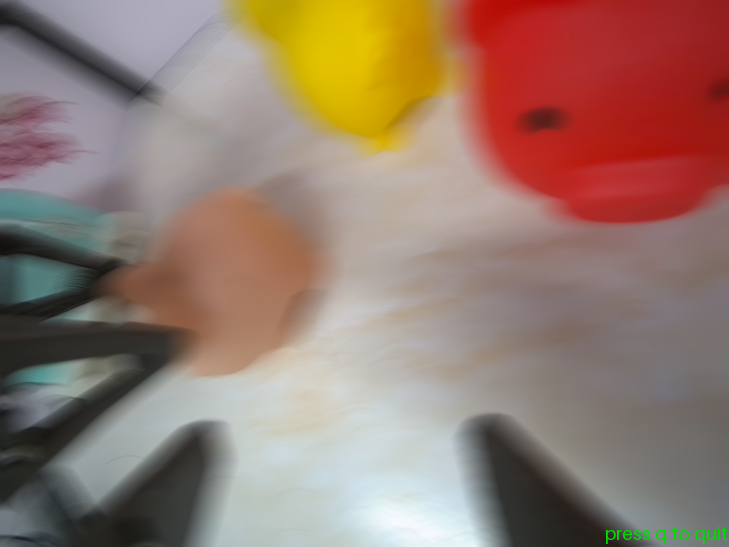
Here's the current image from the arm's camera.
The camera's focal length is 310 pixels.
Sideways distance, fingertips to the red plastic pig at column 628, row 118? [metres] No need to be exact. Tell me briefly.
My estimate is 0.08 m right.
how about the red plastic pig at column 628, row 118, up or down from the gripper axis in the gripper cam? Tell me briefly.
Needs to go up.
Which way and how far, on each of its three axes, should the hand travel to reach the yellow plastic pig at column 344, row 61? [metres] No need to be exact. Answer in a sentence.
The move is 0.00 m left, 0.10 m up and 0.13 m forward.
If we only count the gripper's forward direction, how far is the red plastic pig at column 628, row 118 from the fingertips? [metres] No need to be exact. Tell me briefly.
0.03 m more.
